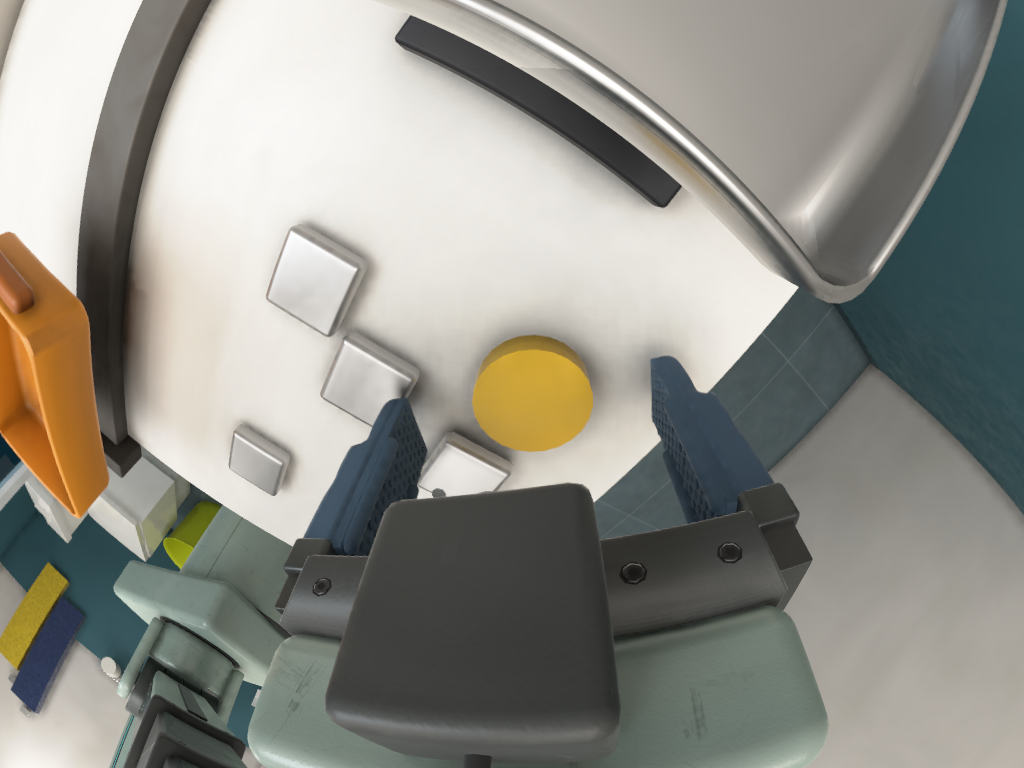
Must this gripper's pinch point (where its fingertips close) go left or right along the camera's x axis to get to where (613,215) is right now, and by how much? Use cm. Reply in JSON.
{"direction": "right", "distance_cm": 2.9}

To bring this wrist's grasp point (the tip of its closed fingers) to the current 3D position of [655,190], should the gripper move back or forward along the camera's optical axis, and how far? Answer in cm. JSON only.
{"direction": "back", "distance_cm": 4.0}

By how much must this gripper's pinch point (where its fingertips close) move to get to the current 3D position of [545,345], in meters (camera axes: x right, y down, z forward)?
(0.005, -0.024, -0.006)

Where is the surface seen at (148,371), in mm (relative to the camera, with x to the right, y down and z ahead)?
(-222, -8, 176)

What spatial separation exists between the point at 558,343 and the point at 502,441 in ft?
0.155

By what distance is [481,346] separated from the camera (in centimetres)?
16.2

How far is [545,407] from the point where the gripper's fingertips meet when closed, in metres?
0.006

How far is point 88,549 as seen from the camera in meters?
1.248

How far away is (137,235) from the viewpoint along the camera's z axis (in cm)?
13.5

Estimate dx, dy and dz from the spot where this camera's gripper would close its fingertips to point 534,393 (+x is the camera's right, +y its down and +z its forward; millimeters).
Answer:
(1, -6, -2)

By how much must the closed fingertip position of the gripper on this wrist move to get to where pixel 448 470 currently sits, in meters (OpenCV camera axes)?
(-0.037, 0.031, 0.025)

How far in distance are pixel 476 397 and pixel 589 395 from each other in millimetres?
44

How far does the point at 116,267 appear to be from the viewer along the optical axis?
5.21 inches

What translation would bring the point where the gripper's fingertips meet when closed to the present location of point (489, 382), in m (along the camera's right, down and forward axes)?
(-0.016, -0.010, -0.003)

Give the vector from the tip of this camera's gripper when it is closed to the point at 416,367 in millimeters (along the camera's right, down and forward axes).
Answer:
(-48, -16, 10)

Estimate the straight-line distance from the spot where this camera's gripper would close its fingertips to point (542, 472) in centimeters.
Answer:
5.1

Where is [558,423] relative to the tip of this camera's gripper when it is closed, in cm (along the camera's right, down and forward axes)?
(1.1, 0.7, 0.5)

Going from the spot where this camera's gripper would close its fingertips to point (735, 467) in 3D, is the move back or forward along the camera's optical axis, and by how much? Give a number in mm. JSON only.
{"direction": "back", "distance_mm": 71}

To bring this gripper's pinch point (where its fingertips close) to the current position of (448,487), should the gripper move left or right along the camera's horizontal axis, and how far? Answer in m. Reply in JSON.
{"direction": "left", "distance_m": 0.038}

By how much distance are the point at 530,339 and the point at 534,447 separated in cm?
4.6
